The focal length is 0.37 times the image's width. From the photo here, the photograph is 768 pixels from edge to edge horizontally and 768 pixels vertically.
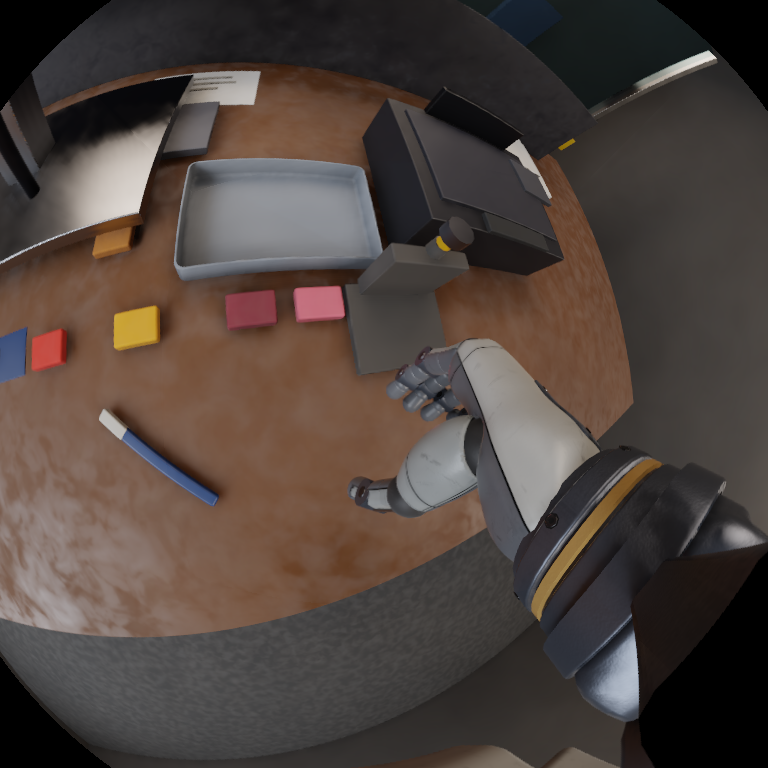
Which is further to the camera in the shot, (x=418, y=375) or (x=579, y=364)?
(x=579, y=364)

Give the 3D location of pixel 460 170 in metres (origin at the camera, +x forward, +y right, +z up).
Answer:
(0.276, 0.096, 0.267)

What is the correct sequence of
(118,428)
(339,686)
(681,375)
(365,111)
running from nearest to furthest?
(118,428) < (365,111) < (339,686) < (681,375)

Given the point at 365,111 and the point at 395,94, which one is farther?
the point at 395,94

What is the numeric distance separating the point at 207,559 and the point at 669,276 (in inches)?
96.93

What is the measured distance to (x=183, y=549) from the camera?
195 millimetres

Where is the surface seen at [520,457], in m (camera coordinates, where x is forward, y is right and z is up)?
(0.072, 0.039, -0.021)

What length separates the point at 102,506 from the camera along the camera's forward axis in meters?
0.159

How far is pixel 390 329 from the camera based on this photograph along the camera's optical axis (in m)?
0.308

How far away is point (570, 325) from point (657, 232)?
180.7 cm

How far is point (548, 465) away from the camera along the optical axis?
65 millimetres

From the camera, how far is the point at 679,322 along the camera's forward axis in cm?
112.4

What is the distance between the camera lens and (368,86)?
36.4cm

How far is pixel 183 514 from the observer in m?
0.202

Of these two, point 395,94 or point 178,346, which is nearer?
point 178,346

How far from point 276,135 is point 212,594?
57.6cm

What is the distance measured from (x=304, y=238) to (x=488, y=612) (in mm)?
2080

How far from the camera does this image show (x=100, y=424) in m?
0.171

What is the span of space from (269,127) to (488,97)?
58.5 cm

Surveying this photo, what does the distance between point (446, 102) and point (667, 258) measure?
6.765ft

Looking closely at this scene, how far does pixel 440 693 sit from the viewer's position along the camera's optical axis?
1.101m

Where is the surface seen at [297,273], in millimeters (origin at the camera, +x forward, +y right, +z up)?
(278, -92, 118)

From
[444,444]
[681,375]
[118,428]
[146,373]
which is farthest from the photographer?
[681,375]
